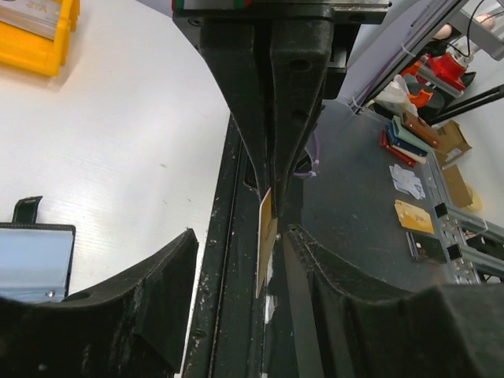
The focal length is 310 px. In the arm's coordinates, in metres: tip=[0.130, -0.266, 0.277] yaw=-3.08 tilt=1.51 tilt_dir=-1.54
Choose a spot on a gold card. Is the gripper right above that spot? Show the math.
Gold card: pixel (268, 224)
Where the gripper would land: (150, 335)
Gap right in the image ~ 0.030 m
Gap up in the image ~ 0.026 m
Image right, in the arm's axes = (cos(yaw), sin(yaw)) = (cos(-3.08), sin(-3.08)) = (-0.998, -0.062)
Image up, in the arm's axes = (-sin(yaw), cos(yaw)) = (0.062, -0.998)
Move = gap right * image right + gap up * image up = 0.030 * (-0.998, -0.062) + 0.026 * (0.062, -0.998) = (-0.028, -0.028) m
Target = tip + move = (0.130, -0.266) + (-0.028, -0.028) = (0.102, -0.294) m
Distance to move = sqrt((-0.028)**2 + (-0.028)**2) = 0.040 m
Lined up (within 0.02 m)? 0.040 >= 0.02, so no
